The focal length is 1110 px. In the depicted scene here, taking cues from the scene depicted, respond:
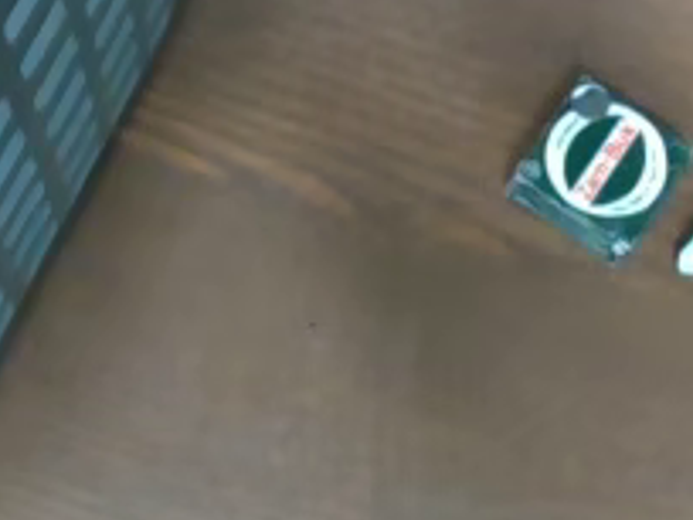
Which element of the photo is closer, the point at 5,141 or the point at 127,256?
the point at 5,141

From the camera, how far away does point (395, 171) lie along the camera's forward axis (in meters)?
0.51

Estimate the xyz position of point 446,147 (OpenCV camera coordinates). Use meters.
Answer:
(0.048, -0.052, 0.513)

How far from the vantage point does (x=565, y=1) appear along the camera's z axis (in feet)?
1.77

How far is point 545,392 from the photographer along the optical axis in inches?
18.90

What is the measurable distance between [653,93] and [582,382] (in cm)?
14.8

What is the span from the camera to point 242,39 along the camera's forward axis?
0.53 meters

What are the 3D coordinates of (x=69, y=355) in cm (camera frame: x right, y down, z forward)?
(-11.4, 4.1, 48.1)

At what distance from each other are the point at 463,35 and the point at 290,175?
0.11 meters

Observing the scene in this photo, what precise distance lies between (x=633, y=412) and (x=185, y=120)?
24.0cm

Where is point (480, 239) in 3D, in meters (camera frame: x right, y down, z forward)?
(0.062, -0.009, 0.501)

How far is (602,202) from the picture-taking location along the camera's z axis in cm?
48.2

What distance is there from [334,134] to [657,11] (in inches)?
6.81

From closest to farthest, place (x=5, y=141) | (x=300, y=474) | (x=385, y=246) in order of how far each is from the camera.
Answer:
(x=5, y=141) → (x=300, y=474) → (x=385, y=246)

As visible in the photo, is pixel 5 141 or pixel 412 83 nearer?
pixel 5 141

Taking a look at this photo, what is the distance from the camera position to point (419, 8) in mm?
535

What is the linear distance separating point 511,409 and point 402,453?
5.2 cm

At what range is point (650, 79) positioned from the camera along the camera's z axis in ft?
1.73

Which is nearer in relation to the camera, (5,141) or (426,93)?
(5,141)

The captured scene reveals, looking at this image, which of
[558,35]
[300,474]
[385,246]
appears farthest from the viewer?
[558,35]

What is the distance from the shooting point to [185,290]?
0.49 metres

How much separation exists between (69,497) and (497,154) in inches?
9.44

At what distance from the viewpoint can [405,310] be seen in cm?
49.0
